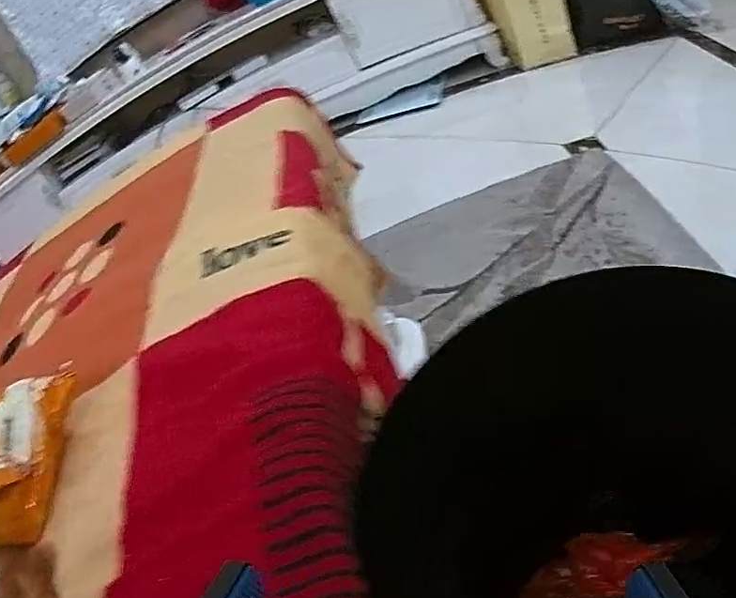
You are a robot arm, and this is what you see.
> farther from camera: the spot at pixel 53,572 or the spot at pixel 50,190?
the spot at pixel 50,190
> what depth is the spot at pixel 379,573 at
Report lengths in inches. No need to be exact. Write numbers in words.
seven inches
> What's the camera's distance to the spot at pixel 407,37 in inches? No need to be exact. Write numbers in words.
sixty-six inches
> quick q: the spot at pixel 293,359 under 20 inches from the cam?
yes
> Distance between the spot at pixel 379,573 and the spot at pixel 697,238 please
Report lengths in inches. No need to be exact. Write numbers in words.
thirty-six inches
